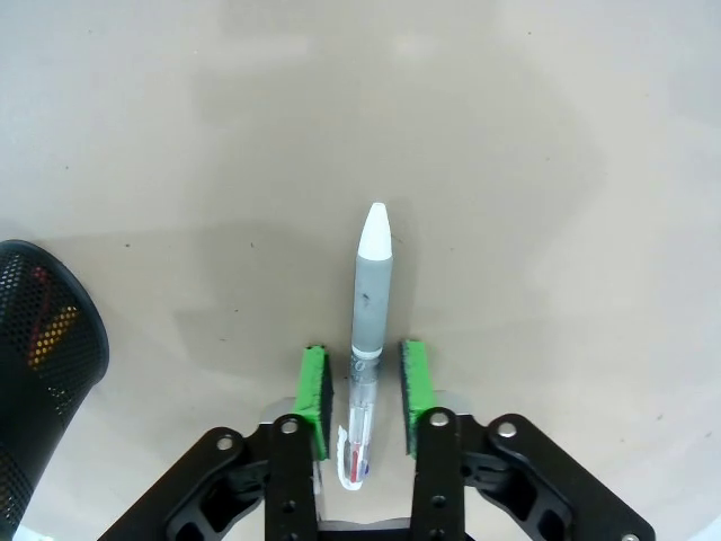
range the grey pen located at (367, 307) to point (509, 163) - 6.3 cm
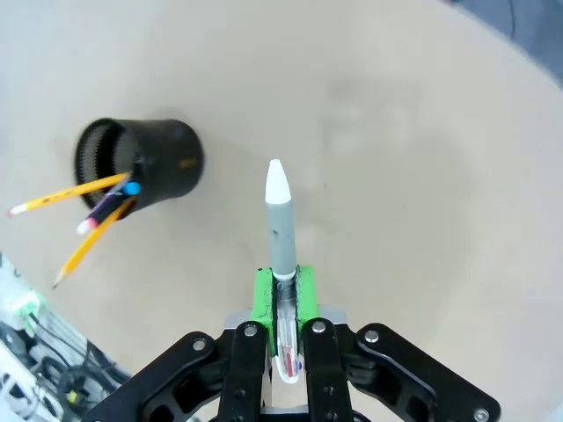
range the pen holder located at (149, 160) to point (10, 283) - 71.2 cm
